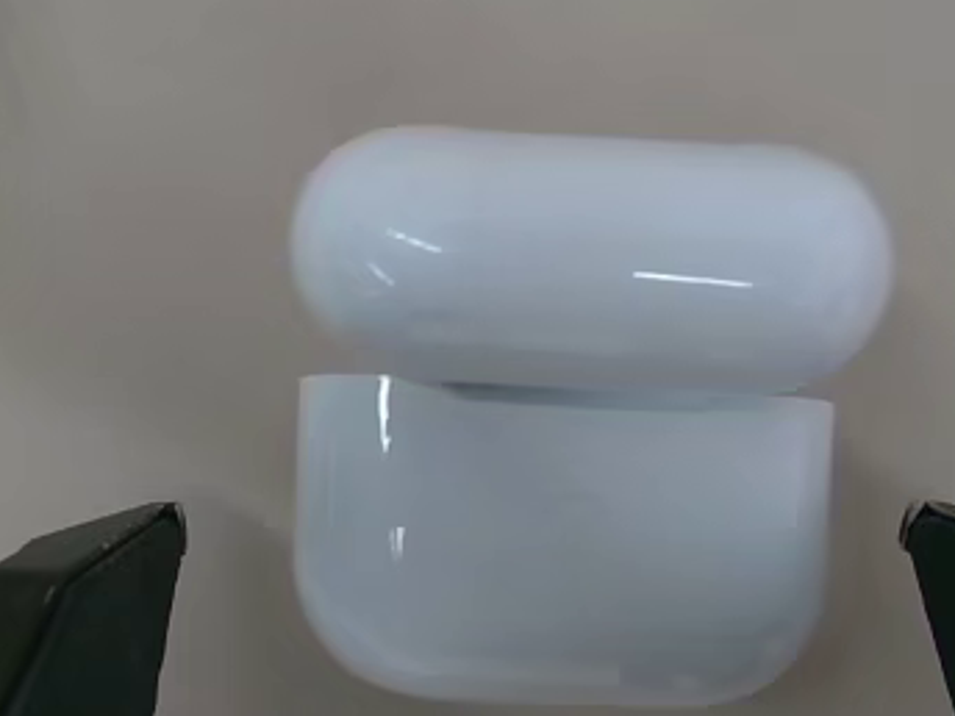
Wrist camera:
Measure the width of the glossy white rounded earbud case at (573,503) from the image. Give it in millimeters. A rough figure will do. -> 47 mm.
